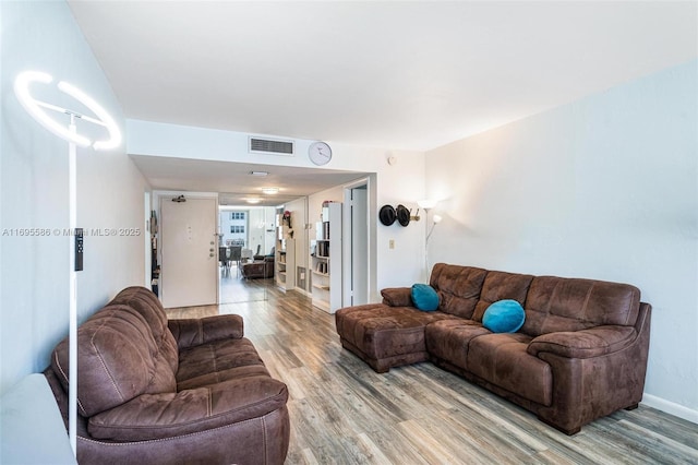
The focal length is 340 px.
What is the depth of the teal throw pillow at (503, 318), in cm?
298.2
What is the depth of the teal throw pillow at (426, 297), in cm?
382.3
